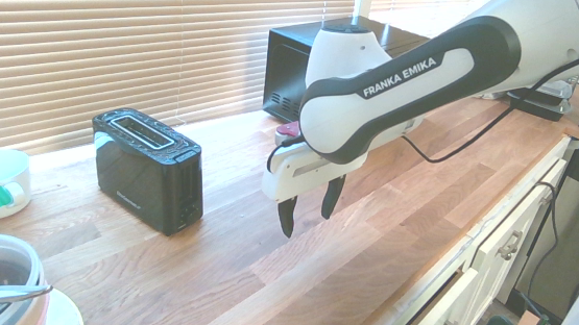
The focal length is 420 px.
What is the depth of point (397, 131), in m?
0.500
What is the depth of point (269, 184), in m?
0.587
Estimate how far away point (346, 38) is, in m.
0.532
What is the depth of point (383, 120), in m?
0.416
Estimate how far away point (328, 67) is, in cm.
54.6
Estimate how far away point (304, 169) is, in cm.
60.9
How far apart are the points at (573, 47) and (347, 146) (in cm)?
22.6
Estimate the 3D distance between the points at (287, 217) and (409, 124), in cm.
26.0
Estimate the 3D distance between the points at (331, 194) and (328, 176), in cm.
6.8
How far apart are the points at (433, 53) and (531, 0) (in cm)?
9.0
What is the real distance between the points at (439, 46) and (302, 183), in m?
0.326
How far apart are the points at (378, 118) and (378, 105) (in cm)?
1.3
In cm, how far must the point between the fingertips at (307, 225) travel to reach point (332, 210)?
5.0
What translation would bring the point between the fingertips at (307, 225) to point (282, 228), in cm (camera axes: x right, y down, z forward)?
-3.8, -0.4, -3.3
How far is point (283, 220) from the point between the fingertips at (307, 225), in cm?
6.2
